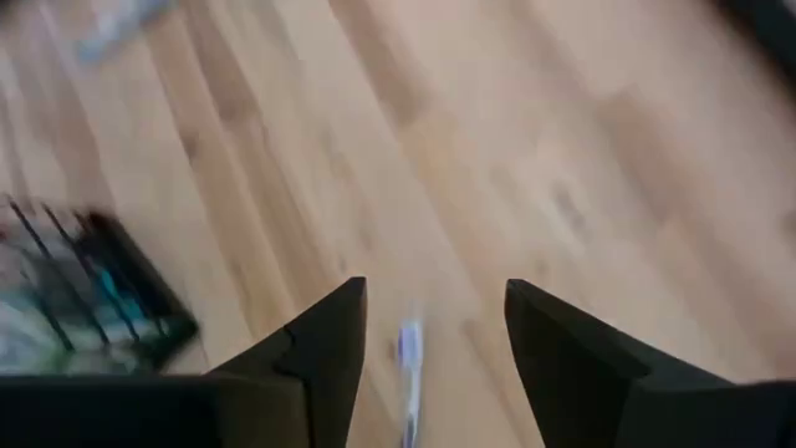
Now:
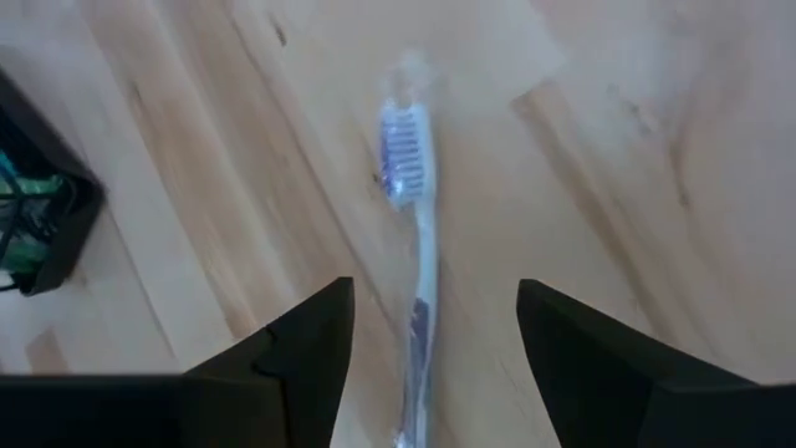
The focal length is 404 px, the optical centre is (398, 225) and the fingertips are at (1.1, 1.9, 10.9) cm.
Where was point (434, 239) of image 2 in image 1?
[419, 393]
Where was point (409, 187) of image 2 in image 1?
[411, 365]
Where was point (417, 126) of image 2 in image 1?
[416, 333]
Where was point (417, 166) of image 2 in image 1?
[416, 355]
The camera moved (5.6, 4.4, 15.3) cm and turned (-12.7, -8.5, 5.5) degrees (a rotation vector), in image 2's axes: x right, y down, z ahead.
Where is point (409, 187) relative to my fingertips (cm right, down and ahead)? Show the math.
Same point in image 1: (411, 365)
Lens distortion: small
Without the rotation = (411, 365) rotated by (12.7, 8.5, -5.5) degrees = (479, 267)
Disparity in y = 267 - 187 = 80 px
Pixels from centre = 267 - 225 = 42 px
Depth = (focal length · move down - pixels from centre · move ahead) / disparity = (404 · 4.4 - 42 · 15.3) / 80 = (1777.6 - 642.6) / 80 = 1135 / 80 = 14.2 cm
Right of the camera = (x - centre x) · depth / focal length = (409 - 398) · 14.2 / 404 = 0.4 cm
Down from the camera = (y - centre y) · depth / focal length = (187 - 225) · 14.2 / 404 = -1.3 cm
Offset = (right, down, depth) - fingertips = (0.4, -1.3, 14.2) - (1.1, 1.9, 10.9) = (-0.7, -3.2, 3.3) cm
If I closed now, would that point be between the fingertips? no
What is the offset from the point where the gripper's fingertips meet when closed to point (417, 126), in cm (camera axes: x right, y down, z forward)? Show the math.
Same point in image 1: (416, 333)
Lens distortion: small
Without the rotation = (416, 333) rotated by (12.7, 8.5, -5.5) degrees = (481, 237)
Disparity in y = 237 - 126 = 111 px
Pixels from centre = 237 - 225 = 12 px
Depth = (focal length · move down - pixels from centre · move ahead) / disparity = (404 · 4.4 - 12 · 15.3) / 111 = (1777.6 - 183.6) / 111 = 1594 / 111 = 14.4 cm
Right of the camera = (x - centre x) · depth / focal length = (417 - 398) · 14.4 / 404 = 0.7 cm
Down from the camera = (y - centre y) · depth / focal length = (126 - 225) · 14.4 / 404 = -3.5 cm
Offset = (right, down, depth) - fingertips = (0.7, -3.5, 14.4) - (1.1, 1.9, 10.9) = (-0.4, -5.4, 3.5) cm
If I closed now, would that point be between the fingertips? no
